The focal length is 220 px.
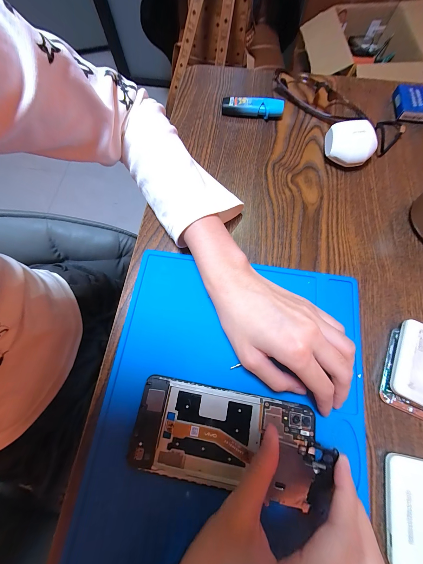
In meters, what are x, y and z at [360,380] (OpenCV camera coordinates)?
(0.136, 0.090, 0.198)

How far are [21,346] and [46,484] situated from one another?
22.5 cm

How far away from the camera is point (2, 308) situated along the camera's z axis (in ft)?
0.892

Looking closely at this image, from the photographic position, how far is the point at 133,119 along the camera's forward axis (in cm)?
22.8

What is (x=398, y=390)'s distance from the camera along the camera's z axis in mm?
186

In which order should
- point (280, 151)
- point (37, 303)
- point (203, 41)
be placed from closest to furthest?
point (280, 151), point (37, 303), point (203, 41)

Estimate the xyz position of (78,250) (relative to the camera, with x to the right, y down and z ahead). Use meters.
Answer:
(-0.286, -0.067, 0.465)

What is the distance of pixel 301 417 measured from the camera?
18.6 cm

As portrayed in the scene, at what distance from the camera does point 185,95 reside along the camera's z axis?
1.056 ft

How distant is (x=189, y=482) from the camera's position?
17.3 cm

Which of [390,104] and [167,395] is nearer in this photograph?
[167,395]

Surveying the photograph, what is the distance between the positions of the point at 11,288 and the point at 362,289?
1.386 ft

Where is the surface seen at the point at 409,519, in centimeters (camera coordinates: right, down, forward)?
(15.0, 18.1, 16.5)

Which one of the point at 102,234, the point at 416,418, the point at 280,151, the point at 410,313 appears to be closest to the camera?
the point at 416,418

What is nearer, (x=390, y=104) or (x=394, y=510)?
(x=394, y=510)

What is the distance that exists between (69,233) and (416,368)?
22.55 inches

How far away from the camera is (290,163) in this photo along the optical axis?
280 millimetres

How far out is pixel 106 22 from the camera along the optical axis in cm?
123.7

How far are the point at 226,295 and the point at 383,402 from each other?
0.172m

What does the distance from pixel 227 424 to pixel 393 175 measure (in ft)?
1.132

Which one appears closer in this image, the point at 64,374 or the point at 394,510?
the point at 394,510

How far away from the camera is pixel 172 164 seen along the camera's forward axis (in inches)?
8.95

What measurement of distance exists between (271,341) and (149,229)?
0.183 m
